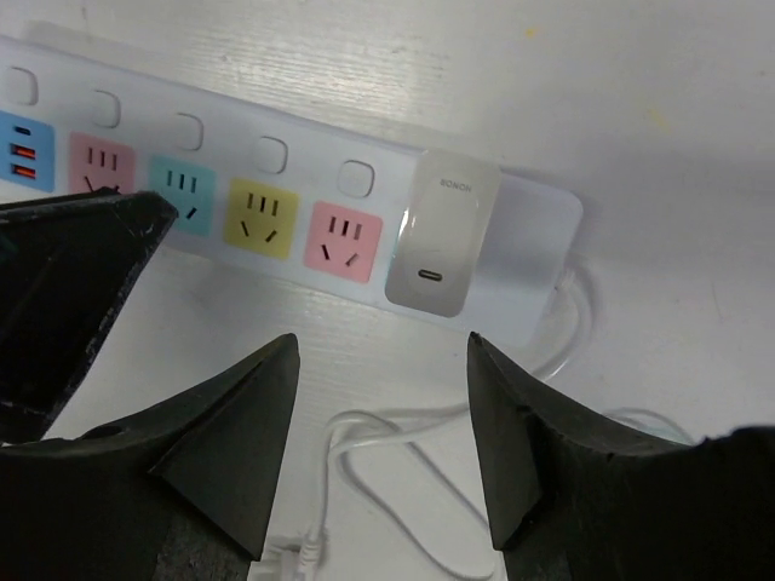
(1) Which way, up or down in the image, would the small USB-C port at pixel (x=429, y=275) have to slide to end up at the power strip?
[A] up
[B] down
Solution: A
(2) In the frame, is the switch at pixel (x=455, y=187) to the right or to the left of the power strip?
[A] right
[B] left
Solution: A
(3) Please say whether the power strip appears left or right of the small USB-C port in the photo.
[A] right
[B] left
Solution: B
